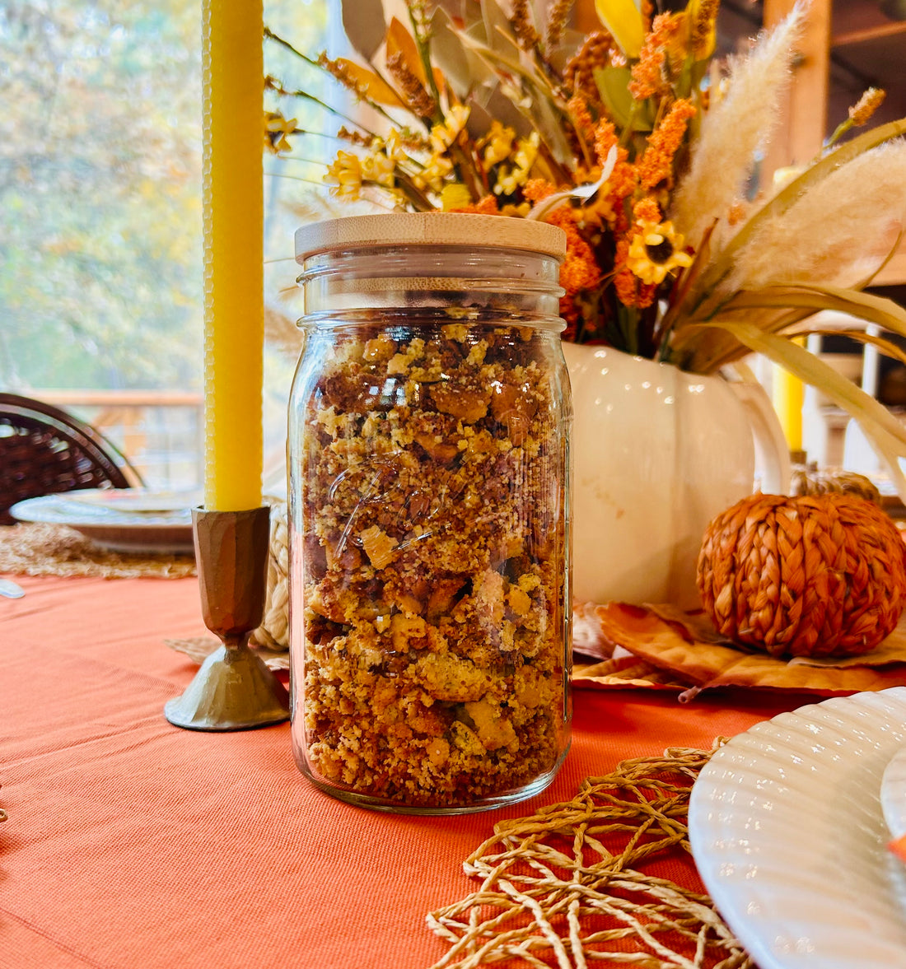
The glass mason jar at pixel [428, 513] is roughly 8.7 centimetres across.
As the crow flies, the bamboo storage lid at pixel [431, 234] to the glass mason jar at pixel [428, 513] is 8.7 centimetres.
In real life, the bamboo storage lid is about 8.5 centimetres long.
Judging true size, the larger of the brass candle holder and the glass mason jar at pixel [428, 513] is the glass mason jar.
